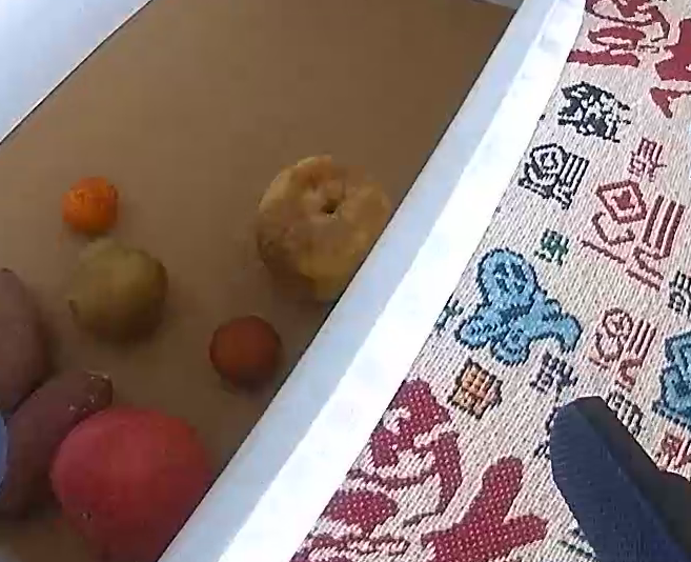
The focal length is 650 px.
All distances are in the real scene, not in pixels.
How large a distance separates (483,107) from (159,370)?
0.609ft

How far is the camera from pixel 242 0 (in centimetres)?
43.5

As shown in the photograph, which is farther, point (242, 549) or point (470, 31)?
point (470, 31)

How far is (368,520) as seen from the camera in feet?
0.850

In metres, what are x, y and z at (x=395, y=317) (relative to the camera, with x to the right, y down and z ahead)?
(0.017, 0.012, 0.218)

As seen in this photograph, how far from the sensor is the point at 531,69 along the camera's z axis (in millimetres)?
275

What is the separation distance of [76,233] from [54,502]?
0.495 feet

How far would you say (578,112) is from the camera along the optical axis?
0.365m

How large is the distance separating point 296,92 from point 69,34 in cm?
16.5

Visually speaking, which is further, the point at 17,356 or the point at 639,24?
the point at 639,24

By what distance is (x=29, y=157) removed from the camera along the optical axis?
14.57 inches

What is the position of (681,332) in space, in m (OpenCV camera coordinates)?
(0.166, 0.028, 0.290)

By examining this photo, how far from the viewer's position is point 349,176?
284 millimetres

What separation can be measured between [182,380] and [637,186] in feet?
0.857

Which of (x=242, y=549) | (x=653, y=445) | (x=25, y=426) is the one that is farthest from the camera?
(x=653, y=445)

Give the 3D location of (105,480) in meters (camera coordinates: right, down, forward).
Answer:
(-0.082, 0.072, 0.210)

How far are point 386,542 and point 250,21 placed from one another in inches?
13.50

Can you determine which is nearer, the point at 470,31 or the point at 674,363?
the point at 674,363

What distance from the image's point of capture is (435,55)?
39.1 cm

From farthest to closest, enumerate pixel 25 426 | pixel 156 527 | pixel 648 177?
pixel 648 177
pixel 25 426
pixel 156 527

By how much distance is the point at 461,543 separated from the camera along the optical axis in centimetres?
25.1

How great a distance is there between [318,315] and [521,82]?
0.140 metres

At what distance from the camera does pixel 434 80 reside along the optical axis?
37.9 cm
